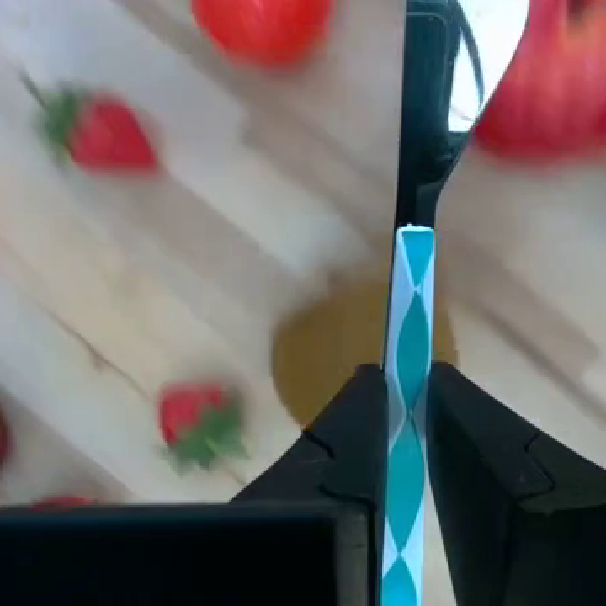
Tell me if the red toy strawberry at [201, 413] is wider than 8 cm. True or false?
false
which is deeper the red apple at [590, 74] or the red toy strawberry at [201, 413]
the red toy strawberry
